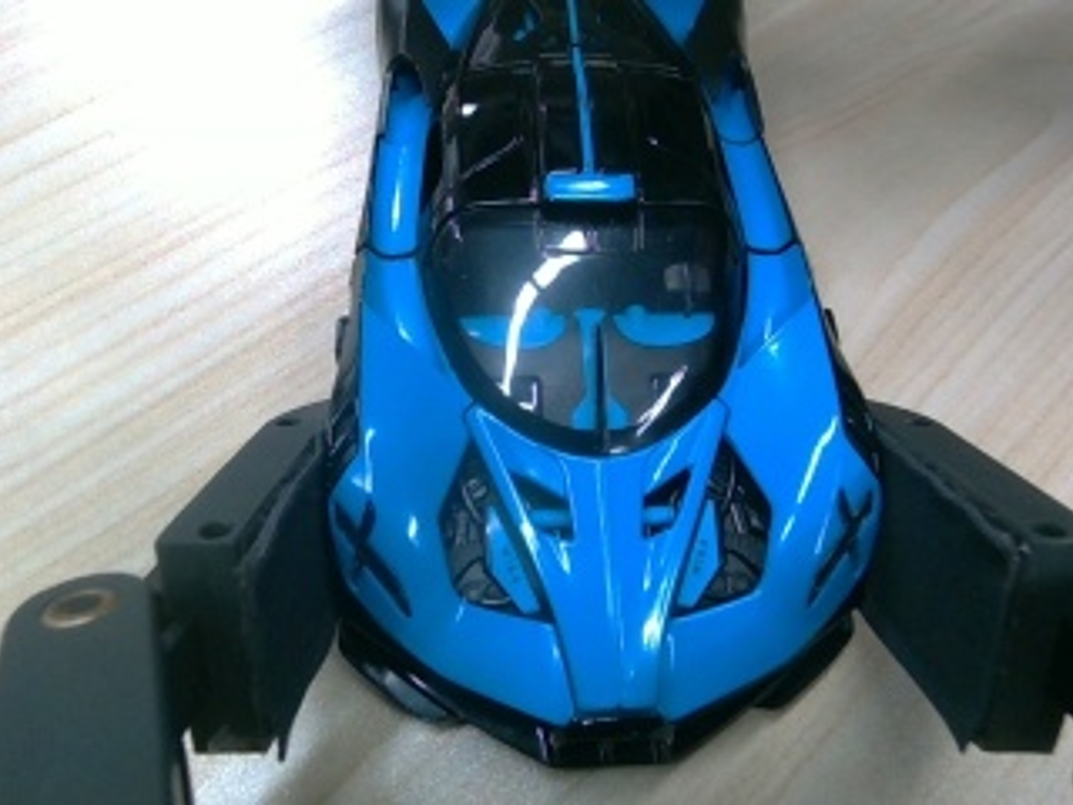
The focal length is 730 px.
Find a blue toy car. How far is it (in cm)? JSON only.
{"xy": [605, 447], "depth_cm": 7.7}
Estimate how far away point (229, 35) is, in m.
0.166
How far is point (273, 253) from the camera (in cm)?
13.3
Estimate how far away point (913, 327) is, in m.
0.125
